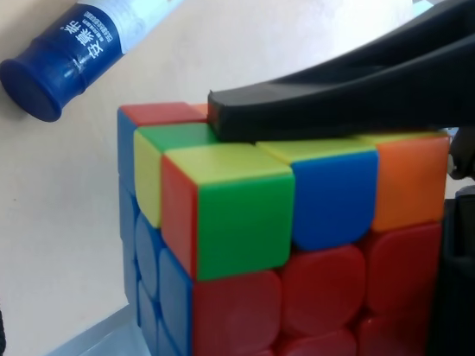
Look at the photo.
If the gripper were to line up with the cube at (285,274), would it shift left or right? Right, as far as I can tell.
